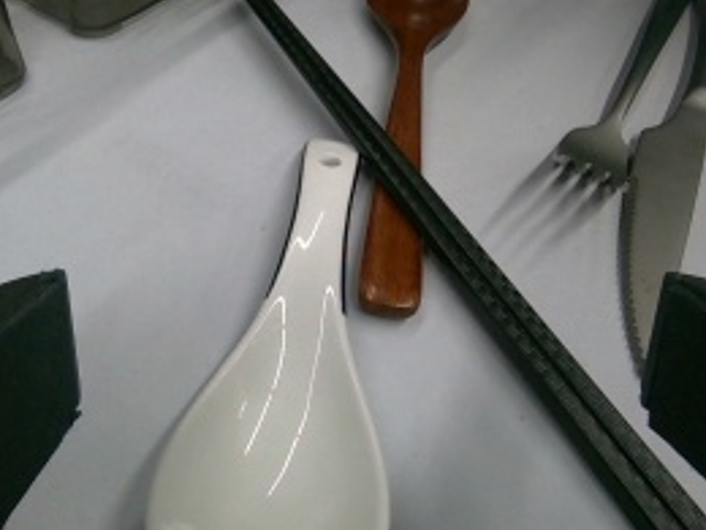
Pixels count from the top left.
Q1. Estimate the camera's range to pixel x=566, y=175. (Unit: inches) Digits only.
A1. 7.6

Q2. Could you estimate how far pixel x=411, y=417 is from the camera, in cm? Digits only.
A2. 13.7

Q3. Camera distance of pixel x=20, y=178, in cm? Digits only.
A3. 16.2

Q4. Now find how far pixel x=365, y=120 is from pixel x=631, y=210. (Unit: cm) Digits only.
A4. 8.5

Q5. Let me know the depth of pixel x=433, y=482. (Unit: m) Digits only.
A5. 0.129

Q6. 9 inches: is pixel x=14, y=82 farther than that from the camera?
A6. no

